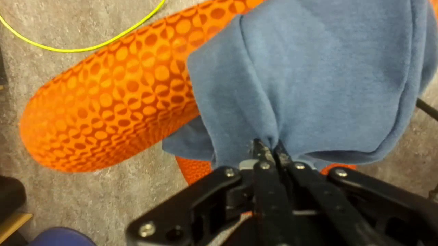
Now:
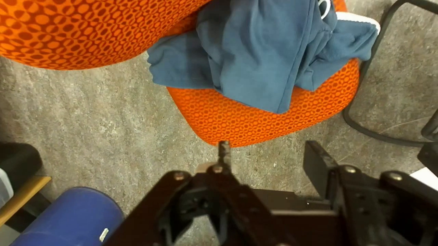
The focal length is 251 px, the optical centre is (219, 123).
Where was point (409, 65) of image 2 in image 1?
[397, 142]
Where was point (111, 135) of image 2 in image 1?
[104, 178]
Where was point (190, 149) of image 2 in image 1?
hidden
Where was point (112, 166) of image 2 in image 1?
[99, 209]
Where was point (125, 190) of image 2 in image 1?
[109, 235]
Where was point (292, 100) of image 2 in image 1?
hidden
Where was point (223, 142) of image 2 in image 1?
on the gripper
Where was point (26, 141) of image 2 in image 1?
[13, 175]
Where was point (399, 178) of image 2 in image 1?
on the gripper
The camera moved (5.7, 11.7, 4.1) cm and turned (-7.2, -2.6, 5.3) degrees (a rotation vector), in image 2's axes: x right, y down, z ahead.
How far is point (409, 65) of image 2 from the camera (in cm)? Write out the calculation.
Same point in image 1: (397, 142)
Lens distortion: small
Corrected for the turn = (397, 142) rotated by (7.2, 2.6, -5.3) degrees = (415, 93)
Parallax in y = 93 − 65 = 28 px
Pixels from centre = 93 − 123 = -30 px
Depth = (focal length × move down − pixels from centre × move ahead) / parallax = (251 × 11.7 − (-30) × 4.1) / 28 = (2936.7 − (-123)) / 28 = 3059.7 / 28 = 109.3 cm
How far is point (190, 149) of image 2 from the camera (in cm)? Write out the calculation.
Same point in image 1: hidden, so can't triangulate
Estimated depth ≈ 143.1 cm
